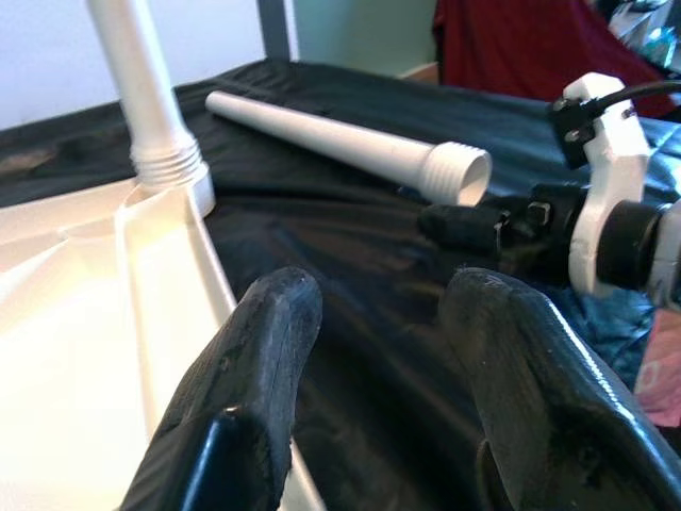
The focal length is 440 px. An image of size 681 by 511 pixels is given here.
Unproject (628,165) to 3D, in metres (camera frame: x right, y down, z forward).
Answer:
(0.138, -0.044, 0.208)

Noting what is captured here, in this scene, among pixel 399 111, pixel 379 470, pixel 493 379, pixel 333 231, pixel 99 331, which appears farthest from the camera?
pixel 399 111

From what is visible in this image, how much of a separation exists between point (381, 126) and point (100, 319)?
1.116 ft

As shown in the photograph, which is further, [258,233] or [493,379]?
[258,233]

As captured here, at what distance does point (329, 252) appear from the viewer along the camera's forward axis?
29.3 cm

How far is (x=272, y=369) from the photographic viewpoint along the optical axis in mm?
65

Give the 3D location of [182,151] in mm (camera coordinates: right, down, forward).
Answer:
(-127, -80, 332)

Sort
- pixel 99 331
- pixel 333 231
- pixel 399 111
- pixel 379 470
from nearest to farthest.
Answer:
pixel 379 470, pixel 99 331, pixel 333 231, pixel 399 111

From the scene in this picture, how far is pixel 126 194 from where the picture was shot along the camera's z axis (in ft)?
1.100

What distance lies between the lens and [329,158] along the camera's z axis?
414 mm

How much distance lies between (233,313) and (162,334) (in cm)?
17.0

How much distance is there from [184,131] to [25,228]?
0.133m

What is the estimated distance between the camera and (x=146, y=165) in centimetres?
32.9

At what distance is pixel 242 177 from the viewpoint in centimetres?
39.3

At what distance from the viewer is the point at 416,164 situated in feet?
1.113

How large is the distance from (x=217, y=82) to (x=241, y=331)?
68.2 cm

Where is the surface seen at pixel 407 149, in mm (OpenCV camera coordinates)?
(50, -84, 345)

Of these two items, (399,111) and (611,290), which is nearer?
(611,290)

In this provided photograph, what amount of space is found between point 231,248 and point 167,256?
0.043 m

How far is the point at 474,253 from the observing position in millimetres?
263

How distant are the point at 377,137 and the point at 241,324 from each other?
32.1 centimetres

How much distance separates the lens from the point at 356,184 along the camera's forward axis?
36.9cm

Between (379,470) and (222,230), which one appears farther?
(222,230)
